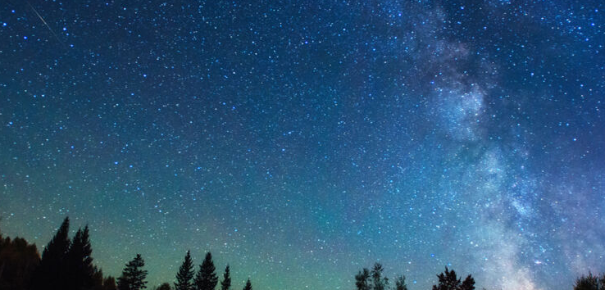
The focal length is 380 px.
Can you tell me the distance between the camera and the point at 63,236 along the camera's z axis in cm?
6839

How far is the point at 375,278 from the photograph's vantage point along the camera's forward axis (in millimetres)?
49560

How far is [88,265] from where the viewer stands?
6754 centimetres

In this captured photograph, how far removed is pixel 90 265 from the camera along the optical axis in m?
68.9

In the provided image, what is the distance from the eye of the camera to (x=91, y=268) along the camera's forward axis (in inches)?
2704

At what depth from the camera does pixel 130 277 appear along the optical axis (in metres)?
67.3
